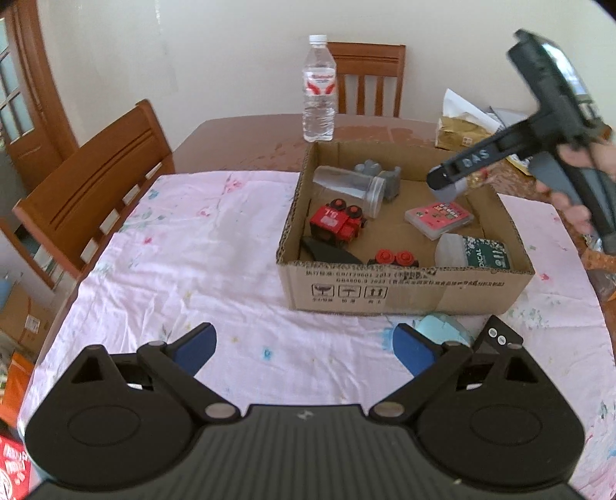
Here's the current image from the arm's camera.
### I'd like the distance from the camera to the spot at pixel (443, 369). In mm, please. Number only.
75

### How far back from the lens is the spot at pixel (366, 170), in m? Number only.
0.37

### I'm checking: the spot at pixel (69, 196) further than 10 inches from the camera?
Yes.

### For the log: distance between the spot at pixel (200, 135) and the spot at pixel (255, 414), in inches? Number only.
27

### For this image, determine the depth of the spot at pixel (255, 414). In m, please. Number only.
0.06

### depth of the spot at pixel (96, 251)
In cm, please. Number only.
38

